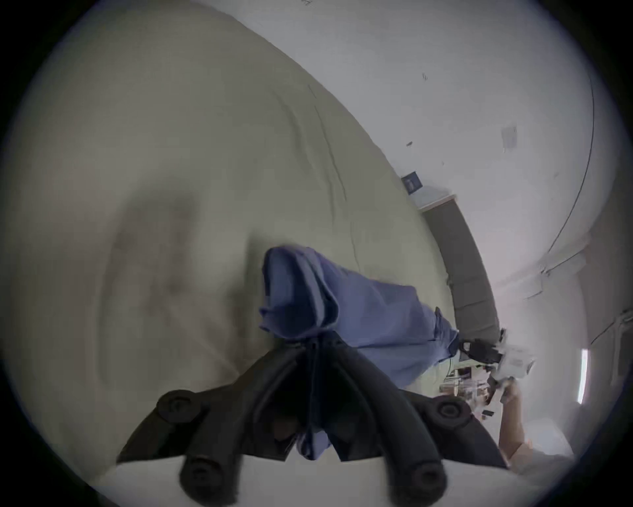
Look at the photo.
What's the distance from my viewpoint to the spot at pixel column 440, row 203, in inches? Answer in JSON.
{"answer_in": 48.1}
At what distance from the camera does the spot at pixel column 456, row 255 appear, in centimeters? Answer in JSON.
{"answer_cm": 100.5}
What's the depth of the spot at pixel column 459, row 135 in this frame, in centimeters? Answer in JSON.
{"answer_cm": 77.6}
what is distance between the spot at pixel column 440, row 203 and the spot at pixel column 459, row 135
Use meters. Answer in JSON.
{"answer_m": 0.567}
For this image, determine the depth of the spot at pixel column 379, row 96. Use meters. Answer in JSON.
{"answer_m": 0.683}
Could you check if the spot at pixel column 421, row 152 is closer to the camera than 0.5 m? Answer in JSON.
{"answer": false}
